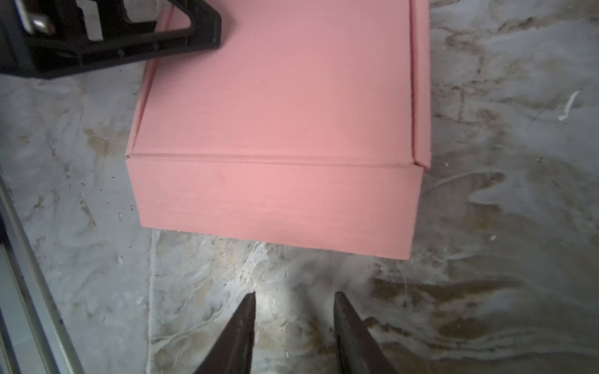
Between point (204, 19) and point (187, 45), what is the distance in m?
0.015

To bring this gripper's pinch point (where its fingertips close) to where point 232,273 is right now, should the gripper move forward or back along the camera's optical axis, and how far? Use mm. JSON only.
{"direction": "forward", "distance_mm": 39}

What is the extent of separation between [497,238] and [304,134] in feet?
0.352

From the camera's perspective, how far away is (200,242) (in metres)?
0.143

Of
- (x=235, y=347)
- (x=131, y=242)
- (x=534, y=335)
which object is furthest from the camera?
(x=131, y=242)

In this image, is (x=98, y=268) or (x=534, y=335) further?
(x=98, y=268)

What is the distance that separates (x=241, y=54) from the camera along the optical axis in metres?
0.113

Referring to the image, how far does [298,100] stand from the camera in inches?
3.92

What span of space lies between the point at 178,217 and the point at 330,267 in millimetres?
89

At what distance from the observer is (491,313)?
0.099m

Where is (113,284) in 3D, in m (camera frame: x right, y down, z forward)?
(-0.132, 0.068, 0.153)

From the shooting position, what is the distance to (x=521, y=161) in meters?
0.109

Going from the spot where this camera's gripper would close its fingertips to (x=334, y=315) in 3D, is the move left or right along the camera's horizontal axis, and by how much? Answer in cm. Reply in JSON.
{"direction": "right", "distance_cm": 1.9}

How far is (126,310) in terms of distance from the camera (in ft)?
0.479

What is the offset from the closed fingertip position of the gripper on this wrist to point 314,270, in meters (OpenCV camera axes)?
(0.013, -0.004, 0.027)

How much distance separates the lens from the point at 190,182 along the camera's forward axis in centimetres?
11.0

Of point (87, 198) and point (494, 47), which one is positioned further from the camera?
point (87, 198)

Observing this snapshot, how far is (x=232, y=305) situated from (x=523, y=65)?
213 mm

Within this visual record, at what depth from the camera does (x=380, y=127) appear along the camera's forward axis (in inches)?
3.45

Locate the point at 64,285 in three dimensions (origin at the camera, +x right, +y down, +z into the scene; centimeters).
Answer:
(-18.0, 7.4, 16.4)

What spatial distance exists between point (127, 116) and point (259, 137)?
161mm

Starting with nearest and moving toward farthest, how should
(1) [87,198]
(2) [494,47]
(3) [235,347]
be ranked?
(3) [235,347] → (2) [494,47] → (1) [87,198]

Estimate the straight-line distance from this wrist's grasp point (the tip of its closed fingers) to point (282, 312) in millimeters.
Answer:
33

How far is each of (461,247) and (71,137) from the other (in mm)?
319

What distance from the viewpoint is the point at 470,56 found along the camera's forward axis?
0.126 m

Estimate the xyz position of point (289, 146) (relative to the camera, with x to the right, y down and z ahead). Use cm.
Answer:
(-0.2, -1.6, 9.6)

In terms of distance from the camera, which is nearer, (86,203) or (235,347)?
(235,347)
